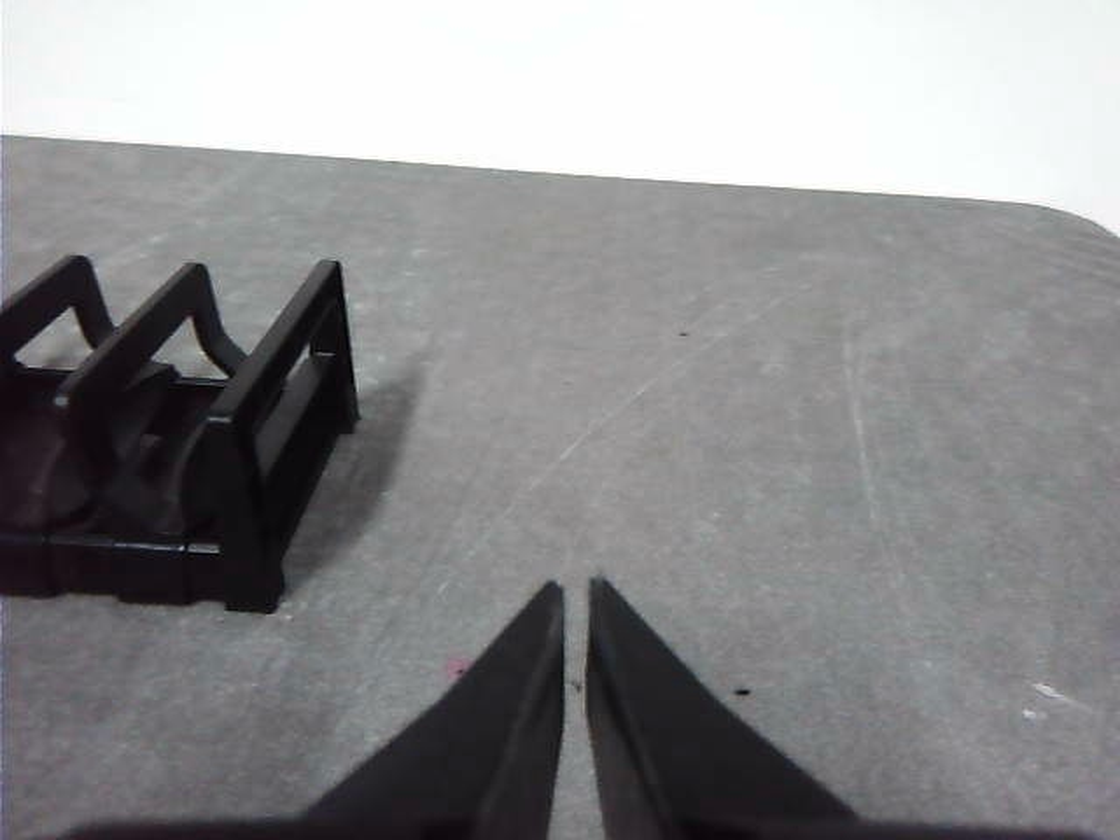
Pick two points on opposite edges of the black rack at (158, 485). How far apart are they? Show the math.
True span ≈ 12.5 cm
Edge pixels: (173, 602), (180, 270)
Apparent span = √((180 − 173)² + (602 − 270)²) = 332 px
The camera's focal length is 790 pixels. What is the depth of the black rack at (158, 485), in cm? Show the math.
Distance = focal length × true span ÷ apparent span = 790 × 12.5 ÷ 332 = 29.7 cm
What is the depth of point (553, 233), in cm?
58.0
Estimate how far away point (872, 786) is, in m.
0.23
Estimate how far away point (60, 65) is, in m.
0.67
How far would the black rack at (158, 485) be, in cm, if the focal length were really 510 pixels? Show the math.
Distance = focal length × true span ÷ apparent span = 510 × 12.5 ÷ 332 = 19.2 cm
